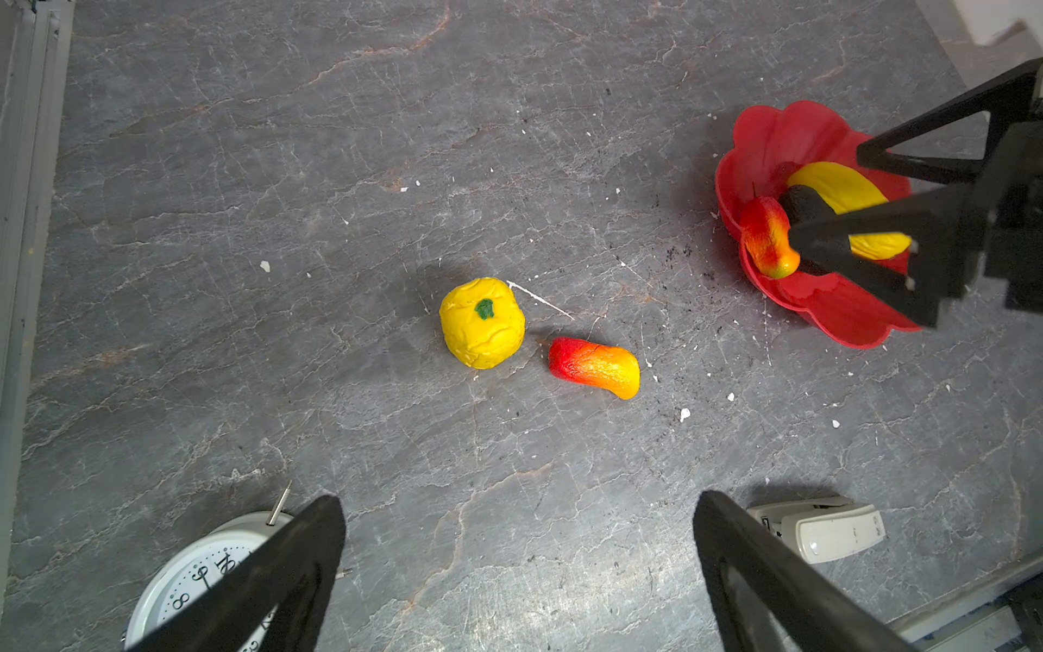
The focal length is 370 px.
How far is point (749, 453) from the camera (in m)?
0.33
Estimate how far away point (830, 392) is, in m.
0.36
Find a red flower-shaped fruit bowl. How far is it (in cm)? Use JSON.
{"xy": [787, 139], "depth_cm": 42.1}
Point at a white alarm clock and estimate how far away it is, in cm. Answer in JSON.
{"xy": [201, 564], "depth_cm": 21.1}
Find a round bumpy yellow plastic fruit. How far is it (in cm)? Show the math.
Position in the image: (483, 320)
Opposite edges: (463, 285), (500, 362)
Size in pixels = sqrt((500 - 463)**2 + (362 - 285)**2) = 85 px
Actual size ~ 6.0 cm
Depth = focal length * actual size / size in pixels = 370 * 6.0 / 85 = 26.1 cm
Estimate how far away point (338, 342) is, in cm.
29.5
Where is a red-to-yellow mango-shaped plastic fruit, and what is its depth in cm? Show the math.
Position in the image: (584, 363)
Opposite edges: (550, 349), (639, 379)
Size in pixels = sqrt((639 - 550)**2 + (379 - 349)**2) = 94 px
Actual size ~ 7.8 cm
Depth = focal length * actual size / size in pixels = 370 * 7.8 / 94 = 30.7 cm
